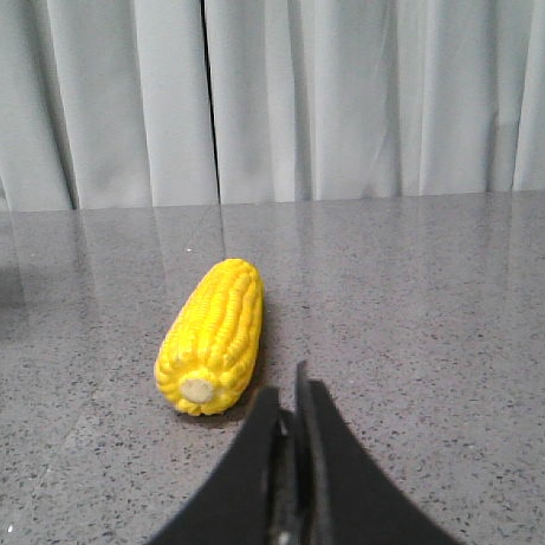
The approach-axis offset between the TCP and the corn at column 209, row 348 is 6.5 in.
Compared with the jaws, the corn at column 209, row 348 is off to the left.
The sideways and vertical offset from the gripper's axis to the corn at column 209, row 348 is 1.6 in left and 2.7 in down.
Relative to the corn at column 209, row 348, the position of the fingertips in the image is lower.
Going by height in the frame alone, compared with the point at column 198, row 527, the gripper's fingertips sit higher.
